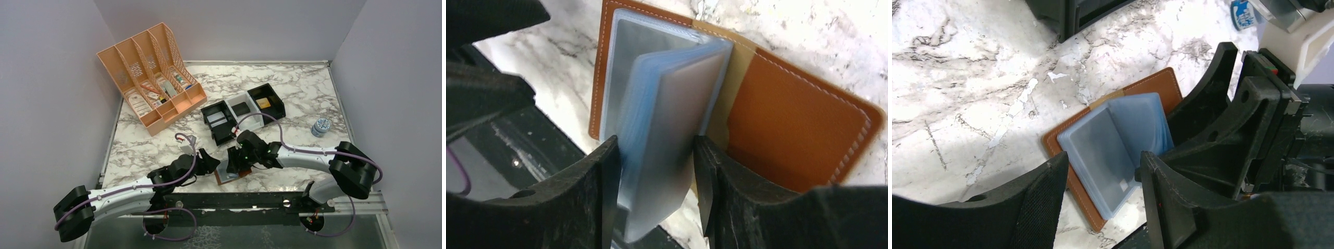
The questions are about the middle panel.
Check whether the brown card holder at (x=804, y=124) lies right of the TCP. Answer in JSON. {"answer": true}
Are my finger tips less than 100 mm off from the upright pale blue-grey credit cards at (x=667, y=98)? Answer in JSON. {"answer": true}
